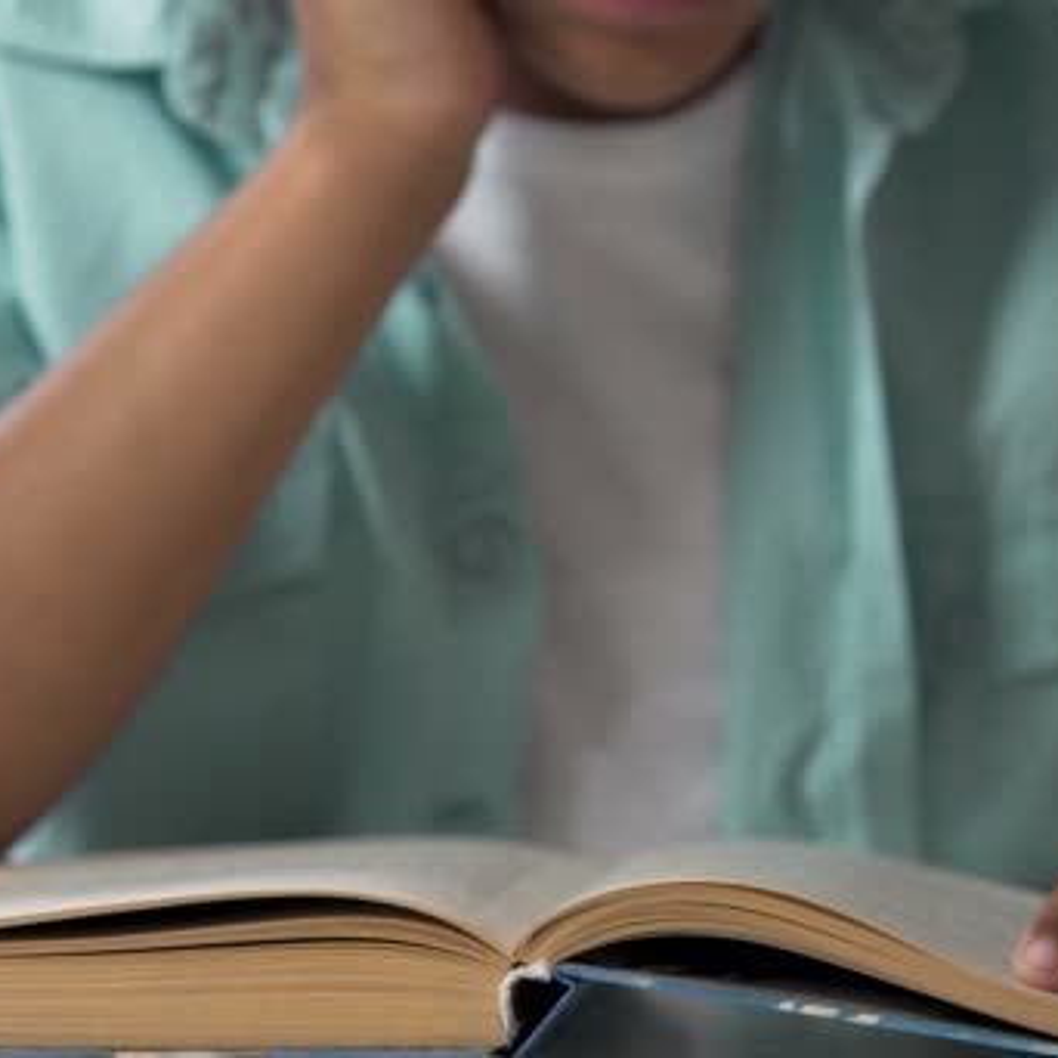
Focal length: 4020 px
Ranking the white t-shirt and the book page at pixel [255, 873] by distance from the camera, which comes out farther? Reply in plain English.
The white t-shirt, I'd say.
